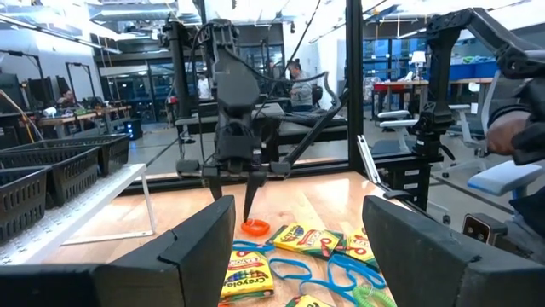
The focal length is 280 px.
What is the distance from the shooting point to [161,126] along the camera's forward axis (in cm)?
502.2

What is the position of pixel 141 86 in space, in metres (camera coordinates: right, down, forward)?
(-2.351, -1.233, 4.850)

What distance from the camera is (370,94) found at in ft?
13.904

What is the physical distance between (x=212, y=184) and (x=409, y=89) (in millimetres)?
4215

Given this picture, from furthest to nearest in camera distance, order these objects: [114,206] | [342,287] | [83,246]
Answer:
[114,206] > [83,246] > [342,287]

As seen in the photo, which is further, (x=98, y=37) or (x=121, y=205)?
(x=98, y=37)

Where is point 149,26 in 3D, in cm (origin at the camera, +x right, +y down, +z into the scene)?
(-218.1, -225.2, 476.2)

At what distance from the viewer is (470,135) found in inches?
102.65

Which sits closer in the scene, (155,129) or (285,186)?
(285,186)

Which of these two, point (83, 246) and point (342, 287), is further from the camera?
point (83, 246)

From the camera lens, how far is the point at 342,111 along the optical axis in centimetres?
92.0

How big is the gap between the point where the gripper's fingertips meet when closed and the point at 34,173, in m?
0.293

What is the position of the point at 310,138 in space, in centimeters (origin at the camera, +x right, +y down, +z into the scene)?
(10.0, -5.0, 77.4)

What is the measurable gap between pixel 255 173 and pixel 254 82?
14.2cm

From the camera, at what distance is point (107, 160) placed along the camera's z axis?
42.3 centimetres

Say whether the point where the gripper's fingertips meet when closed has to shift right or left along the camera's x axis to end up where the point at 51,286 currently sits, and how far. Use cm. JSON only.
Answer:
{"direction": "left", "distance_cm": 3.9}

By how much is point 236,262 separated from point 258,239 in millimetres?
86

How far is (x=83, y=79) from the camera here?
4525 millimetres

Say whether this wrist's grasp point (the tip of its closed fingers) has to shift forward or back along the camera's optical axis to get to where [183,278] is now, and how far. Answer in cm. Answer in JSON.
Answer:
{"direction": "back", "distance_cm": 4.9}

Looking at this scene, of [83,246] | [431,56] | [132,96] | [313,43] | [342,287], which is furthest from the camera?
[132,96]

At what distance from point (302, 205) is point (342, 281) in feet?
0.829

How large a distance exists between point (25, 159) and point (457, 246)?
51.0 cm

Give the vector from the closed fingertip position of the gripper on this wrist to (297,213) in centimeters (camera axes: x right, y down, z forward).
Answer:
(3.7, 9.9, 46.1)

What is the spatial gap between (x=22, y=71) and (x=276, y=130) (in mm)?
4800

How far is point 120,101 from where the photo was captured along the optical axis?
15.764 feet

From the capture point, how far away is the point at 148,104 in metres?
4.922

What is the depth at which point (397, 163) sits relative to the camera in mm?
815
